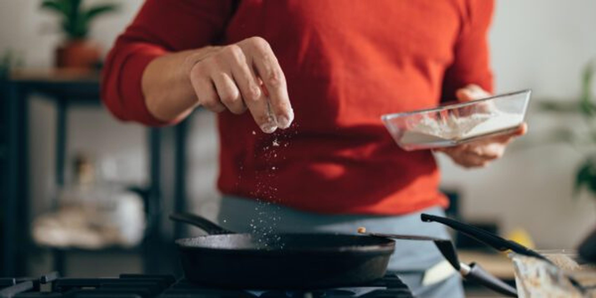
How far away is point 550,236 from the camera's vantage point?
295 centimetres

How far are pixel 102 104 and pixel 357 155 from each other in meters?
2.18

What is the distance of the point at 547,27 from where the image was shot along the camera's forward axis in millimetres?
2963

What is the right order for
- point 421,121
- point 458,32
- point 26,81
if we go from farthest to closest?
1. point 26,81
2. point 458,32
3. point 421,121

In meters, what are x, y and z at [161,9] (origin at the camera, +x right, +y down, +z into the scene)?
(-0.19, -0.19, 0.96)

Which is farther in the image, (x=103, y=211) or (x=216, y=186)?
(x=103, y=211)

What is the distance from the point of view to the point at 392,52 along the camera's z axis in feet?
3.31

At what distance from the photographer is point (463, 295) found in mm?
1100

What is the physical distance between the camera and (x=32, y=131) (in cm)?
301

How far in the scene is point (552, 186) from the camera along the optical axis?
9.69ft

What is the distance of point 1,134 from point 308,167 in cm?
210

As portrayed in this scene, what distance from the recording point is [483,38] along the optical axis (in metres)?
1.16

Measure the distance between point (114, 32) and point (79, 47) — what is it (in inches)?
13.7

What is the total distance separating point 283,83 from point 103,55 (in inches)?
95.1

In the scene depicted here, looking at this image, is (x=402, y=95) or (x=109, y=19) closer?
(x=402, y=95)

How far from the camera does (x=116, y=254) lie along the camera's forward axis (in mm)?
2705

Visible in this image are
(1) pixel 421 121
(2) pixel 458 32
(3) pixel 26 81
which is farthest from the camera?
(3) pixel 26 81

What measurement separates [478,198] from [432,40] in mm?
2029

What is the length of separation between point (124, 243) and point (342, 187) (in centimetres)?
181

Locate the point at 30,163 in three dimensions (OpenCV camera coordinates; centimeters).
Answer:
(-114, 6, 300)

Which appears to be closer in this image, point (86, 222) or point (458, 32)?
point (458, 32)

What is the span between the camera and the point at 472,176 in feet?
9.70

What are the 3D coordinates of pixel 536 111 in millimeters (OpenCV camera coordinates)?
(994, -157, 2930)
